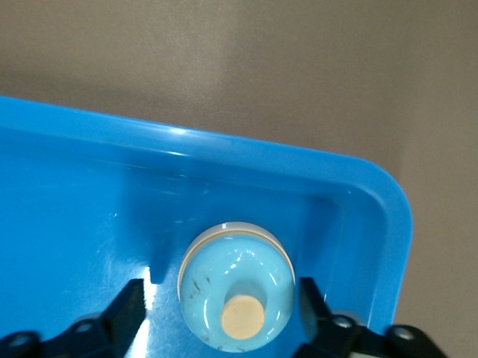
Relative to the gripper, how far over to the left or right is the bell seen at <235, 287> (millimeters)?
right: 8 millimetres
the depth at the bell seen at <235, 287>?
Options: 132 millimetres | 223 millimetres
132 millimetres
